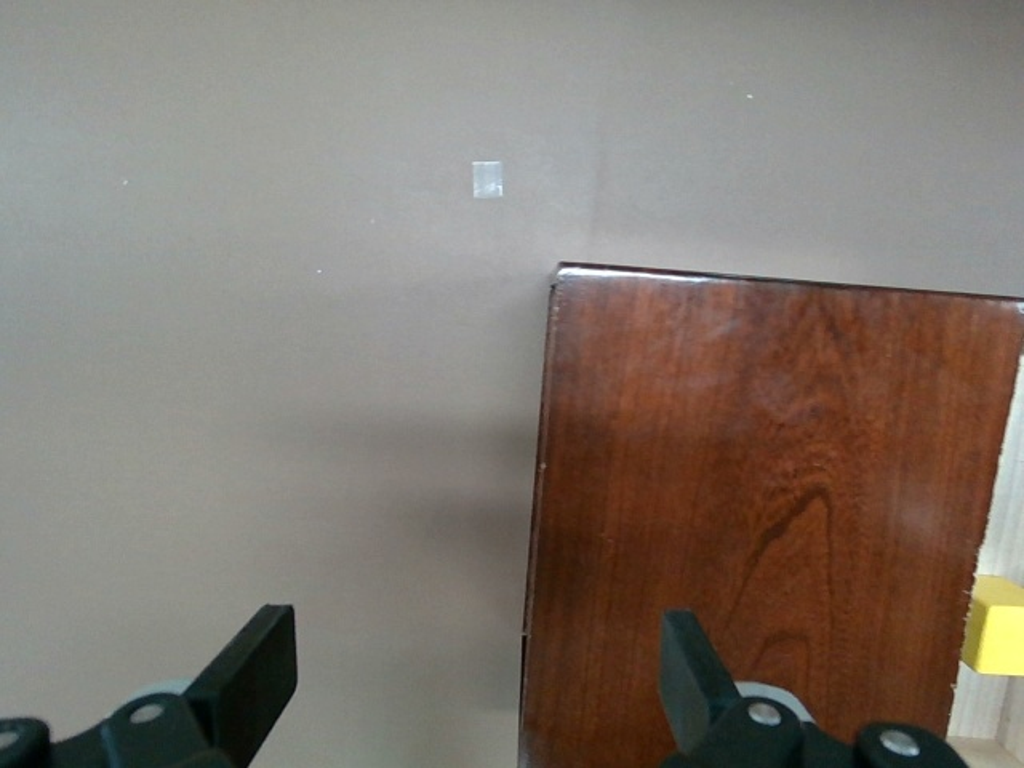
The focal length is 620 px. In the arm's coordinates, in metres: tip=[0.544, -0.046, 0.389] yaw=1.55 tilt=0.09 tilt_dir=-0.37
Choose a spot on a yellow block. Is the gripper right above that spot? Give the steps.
Yellow block: at (994, 647)
Going straight down, the gripper lands at: (519, 383)
Error right in the picture ≈ 0.312 m
Error up in the picture ≈ -0.149 m
Picture right, in the arm's axes = (cos(yaw), sin(yaw)) = (cos(1.55), sin(1.55)) = (0.021, 1.000)
Picture up, in the arm's axes = (-sin(yaw), cos(yaw)) = (-1.000, 0.021)
Move = error right · picture right + error up · picture up = 0.312 · (0.021, 1.000) + (-0.149) · (-1.000, 0.021) = (0.156, 0.309) m
New position = tip + move = (0.544, -0.046) + (0.156, 0.309) = (0.700, 0.263) m
Distance to move = √(0.156² + 0.309²) = 0.346 m
Lined up (within 0.02 m)? 0.346 ≥ 0.02, so no
